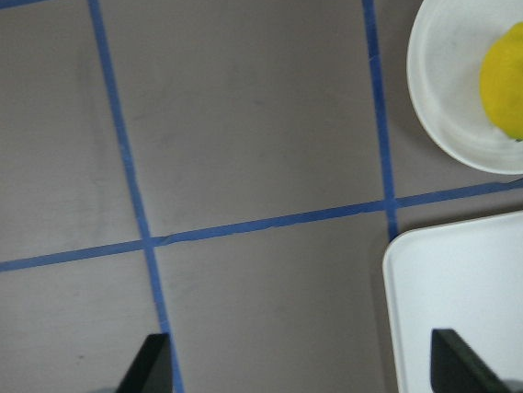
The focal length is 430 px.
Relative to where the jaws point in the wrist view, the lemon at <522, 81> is 122 mm up.
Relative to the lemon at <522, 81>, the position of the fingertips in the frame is lower.
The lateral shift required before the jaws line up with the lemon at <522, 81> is 185 mm right.
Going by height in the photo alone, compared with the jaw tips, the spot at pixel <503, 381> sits lower.
